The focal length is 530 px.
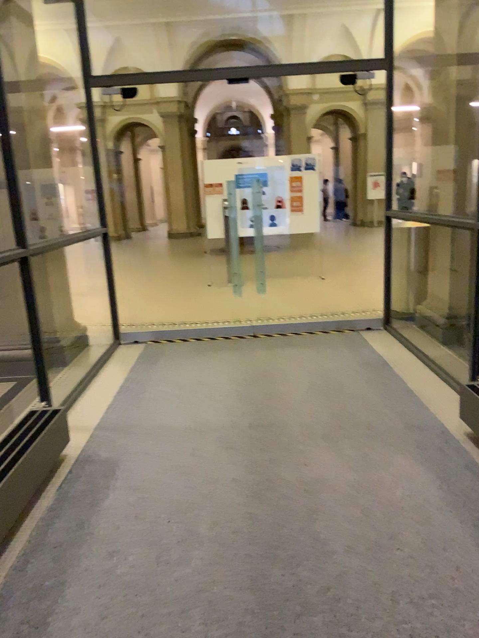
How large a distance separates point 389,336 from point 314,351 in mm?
732

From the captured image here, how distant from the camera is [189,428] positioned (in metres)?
3.26

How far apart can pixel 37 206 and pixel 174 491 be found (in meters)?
3.05

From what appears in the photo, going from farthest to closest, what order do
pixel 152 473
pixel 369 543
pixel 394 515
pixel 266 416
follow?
1. pixel 266 416
2. pixel 152 473
3. pixel 394 515
4. pixel 369 543

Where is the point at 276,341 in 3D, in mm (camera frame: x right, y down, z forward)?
(355, 272, 4883)

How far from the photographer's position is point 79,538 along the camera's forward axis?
7.34 feet

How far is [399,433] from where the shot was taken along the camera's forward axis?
9.90ft

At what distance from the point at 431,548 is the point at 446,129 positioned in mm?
3607

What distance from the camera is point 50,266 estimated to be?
15.7 ft

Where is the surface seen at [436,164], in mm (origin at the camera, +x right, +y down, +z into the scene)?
(1721, -1282, 4594)

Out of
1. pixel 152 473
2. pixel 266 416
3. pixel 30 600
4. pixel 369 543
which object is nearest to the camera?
pixel 30 600

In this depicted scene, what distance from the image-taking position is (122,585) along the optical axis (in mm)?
1949

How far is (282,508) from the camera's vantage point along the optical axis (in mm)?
2369

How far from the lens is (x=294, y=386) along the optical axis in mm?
3838

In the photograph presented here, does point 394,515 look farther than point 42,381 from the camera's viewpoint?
No

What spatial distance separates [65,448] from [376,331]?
2989 mm

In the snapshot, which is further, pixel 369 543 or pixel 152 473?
pixel 152 473

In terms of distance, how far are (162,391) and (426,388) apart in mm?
1875

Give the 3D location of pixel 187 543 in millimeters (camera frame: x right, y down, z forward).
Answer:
(-210, 950, 2170)

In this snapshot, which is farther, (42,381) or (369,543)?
(42,381)

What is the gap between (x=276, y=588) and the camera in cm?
189

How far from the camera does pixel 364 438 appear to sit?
2.99 meters

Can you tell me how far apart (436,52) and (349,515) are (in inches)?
152
